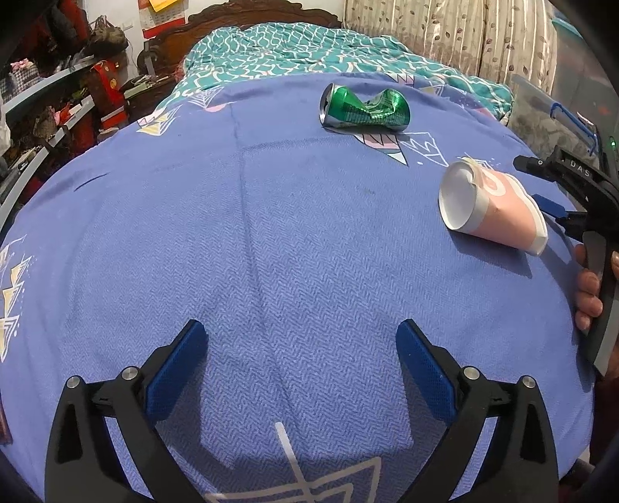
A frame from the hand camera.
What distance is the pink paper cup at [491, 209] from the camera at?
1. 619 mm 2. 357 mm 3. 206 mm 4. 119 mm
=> 4
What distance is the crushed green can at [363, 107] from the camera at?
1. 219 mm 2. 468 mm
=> 1
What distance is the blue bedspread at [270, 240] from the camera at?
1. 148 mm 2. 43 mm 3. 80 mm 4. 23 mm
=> 1
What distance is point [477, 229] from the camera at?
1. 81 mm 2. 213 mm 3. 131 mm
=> 3
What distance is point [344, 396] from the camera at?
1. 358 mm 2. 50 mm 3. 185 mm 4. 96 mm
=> 4
